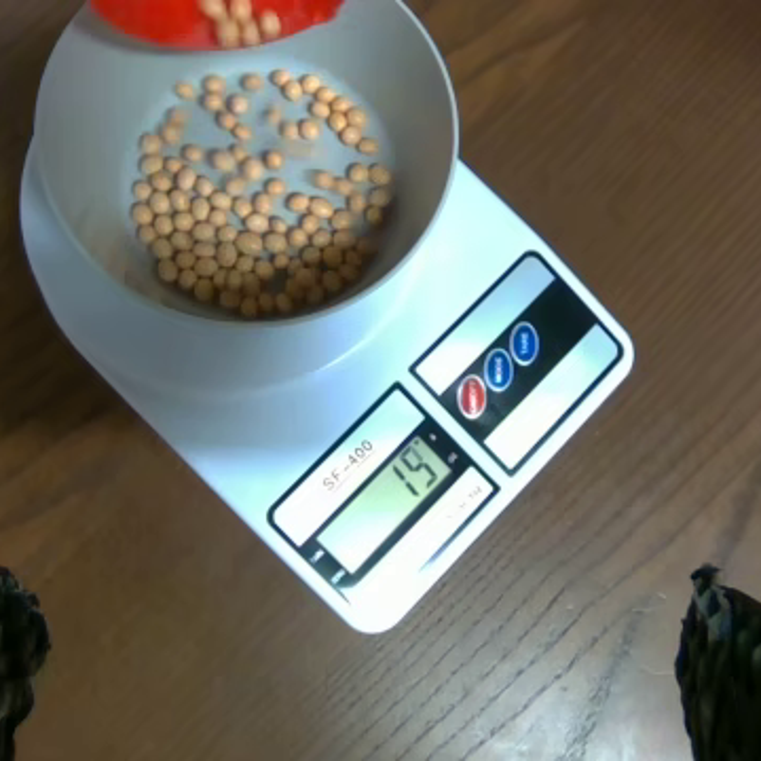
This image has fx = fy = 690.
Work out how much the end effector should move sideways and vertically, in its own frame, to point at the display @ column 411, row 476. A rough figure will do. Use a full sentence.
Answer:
The in-plane displacement from the gripper axis to the display @ column 411, row 476 amounts to 0.02 meters to the right and 0.07 meters down.
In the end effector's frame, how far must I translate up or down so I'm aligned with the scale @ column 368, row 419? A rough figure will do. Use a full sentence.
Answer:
The up/down move of the end effector in its own frame that lines it up with the scale @ column 368, row 419 is 0.05 meters down.
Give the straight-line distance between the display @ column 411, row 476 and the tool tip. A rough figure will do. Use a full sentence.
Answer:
The separation between the fingertips and the display @ column 411, row 476 measures 0.15 meters.
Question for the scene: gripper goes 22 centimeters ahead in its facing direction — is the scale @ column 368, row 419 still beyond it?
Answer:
No.
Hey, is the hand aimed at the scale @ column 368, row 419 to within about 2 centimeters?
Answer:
No.
